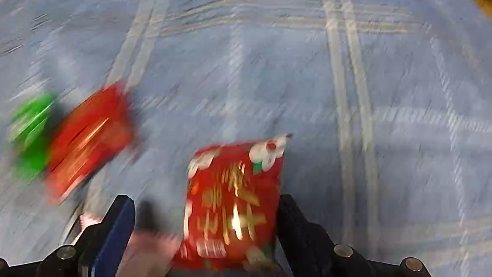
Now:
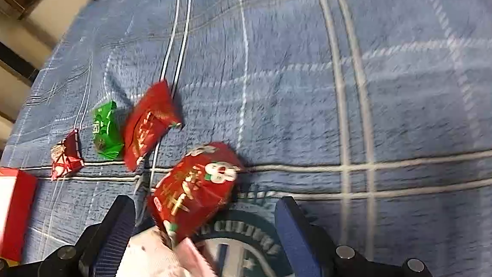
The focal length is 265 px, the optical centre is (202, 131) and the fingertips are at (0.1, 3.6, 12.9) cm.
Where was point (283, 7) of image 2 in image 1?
[287, 35]
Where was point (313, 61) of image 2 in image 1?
[318, 105]
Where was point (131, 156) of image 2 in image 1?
[63, 175]
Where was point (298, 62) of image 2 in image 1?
[300, 103]
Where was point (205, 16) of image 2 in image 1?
[184, 19]
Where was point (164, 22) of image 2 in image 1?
[128, 13]
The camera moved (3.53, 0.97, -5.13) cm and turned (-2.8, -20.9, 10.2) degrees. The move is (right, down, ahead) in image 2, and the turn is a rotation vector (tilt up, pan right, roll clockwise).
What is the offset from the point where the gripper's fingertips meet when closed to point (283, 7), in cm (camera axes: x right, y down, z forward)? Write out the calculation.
In image 1: (287, 35)
Lens distortion: noticeable, but triangulation still works here
Without the rotation = (287, 35) rotated by (2.8, 20.9, -10.2) degrees = (391, -28)
Disparity in x = 391 - 283 = 108 px
Pixels from centre = 391 - 202 = 189 px
Depth = (focal length · move right - pixels from centre · move ahead) / disparity = (265 · 3.53 - 189 · (-5.13)) / 108 = (935.45 - (-969.57)) / 108 = 1905.02 / 108 = 17.6 cm
Right of the camera ≈ 6.1 cm
Down from the camera ≈ -9.3 cm
Offset = (right, down, depth) - fingertips = (6.1, -9.3, 17.6) - (0.1, 3.6, 12.9) = (6.0, -12.9, 4.7) cm
Between the fingers? no
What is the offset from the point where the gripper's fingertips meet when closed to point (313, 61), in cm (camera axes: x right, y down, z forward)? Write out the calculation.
In image 1: (318, 105)
Lens distortion: noticeable, but triangulation still works here
Without the rotation = (318, 105) rotated by (2.8, 20.9, -10.2) degrees = (453, 46)
Disparity in x = 453 - 313 = 140 px
Pixels from centre = 453 - 202 = 251 px
Depth = (focal length · move right - pixels from centre · move ahead) / disparity = (265 · 3.53 - 251 · (-5.13)) / 140 = (935.45 - (-1287.63)) / 140 = 2223.08 / 140 = 15.9 cm
Right of the camera ≈ 7.3 cm
Down from the camera ≈ -4.6 cm
Offset = (right, down, depth) - fingertips = (7.3, -4.6, 15.9) - (0.1, 3.6, 12.9) = (7.2, -8.2, 3.0) cm
Between the fingers? no
